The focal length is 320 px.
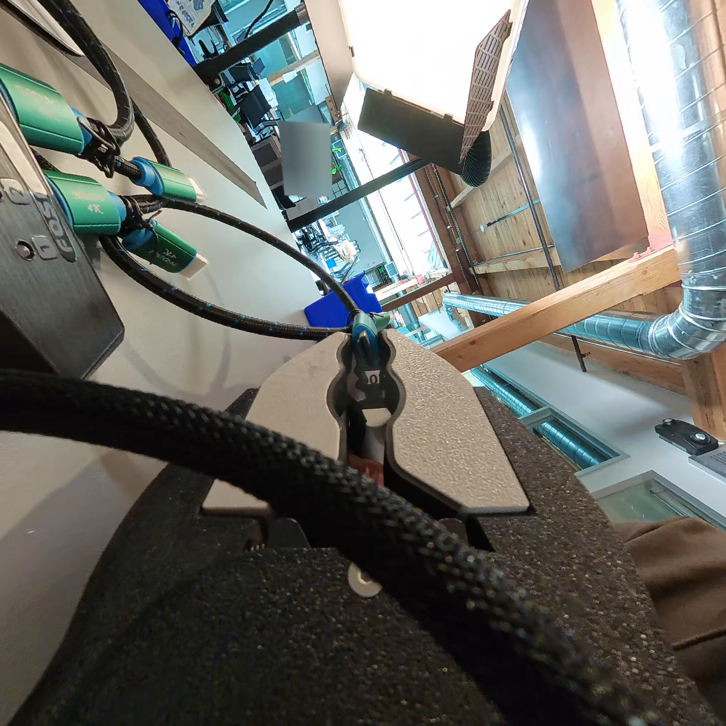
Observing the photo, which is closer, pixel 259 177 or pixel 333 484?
pixel 333 484

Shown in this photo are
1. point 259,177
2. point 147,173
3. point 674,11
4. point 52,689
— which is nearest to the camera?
point 52,689

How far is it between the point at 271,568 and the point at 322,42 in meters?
0.655

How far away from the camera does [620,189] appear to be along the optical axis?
6.039 feet

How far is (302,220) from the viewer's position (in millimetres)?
1521

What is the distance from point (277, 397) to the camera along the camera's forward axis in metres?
0.091

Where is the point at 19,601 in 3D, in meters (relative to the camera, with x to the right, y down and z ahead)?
(-0.076, 0.053, 0.072)

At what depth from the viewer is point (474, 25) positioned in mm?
391

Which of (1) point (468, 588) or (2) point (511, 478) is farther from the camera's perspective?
(2) point (511, 478)

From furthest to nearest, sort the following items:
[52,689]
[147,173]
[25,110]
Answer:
[147,173]
[25,110]
[52,689]

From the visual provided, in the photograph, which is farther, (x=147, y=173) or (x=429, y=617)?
(x=147, y=173)

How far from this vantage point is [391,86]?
21.67 inches

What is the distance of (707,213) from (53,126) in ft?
6.772

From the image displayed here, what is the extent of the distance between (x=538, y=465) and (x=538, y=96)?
2.518 m

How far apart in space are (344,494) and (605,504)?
8.974ft

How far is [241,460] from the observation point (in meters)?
0.050

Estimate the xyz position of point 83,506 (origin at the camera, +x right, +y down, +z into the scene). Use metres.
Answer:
(-0.079, 0.041, 0.092)

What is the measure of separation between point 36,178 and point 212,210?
100mm

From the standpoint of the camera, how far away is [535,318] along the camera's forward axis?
5.925ft

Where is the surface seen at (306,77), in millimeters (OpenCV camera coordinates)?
(-848, -4271, 4725)

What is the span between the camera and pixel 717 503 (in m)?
1.700

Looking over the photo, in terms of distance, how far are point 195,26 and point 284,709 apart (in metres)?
3.172

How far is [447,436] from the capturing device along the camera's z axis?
78 millimetres
